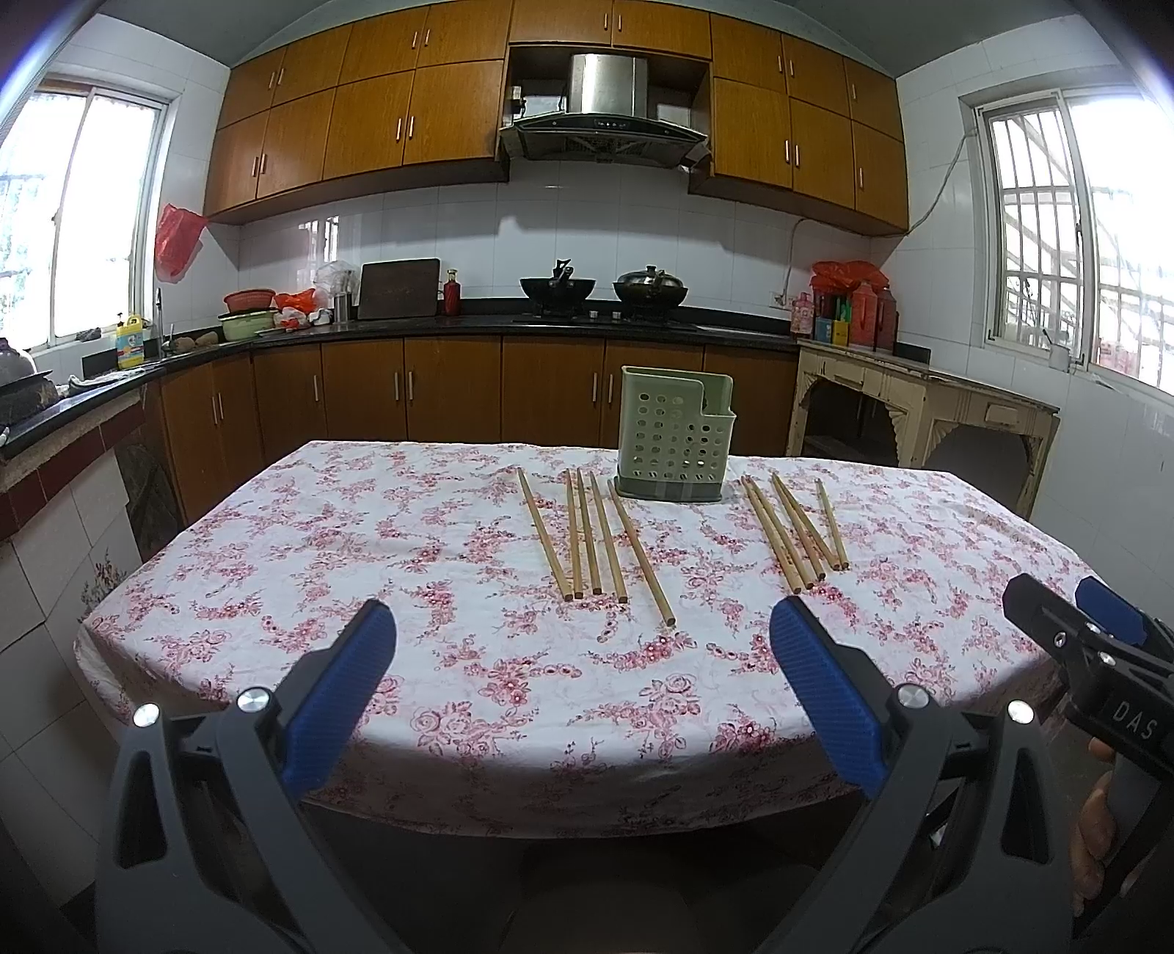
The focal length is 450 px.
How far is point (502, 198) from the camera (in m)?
1.869
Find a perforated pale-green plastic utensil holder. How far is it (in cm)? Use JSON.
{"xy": [676, 444], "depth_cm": 49.9}
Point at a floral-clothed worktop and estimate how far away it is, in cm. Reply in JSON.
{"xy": [439, 587], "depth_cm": 34.0}
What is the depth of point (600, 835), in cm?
22.9
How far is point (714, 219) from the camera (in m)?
1.939
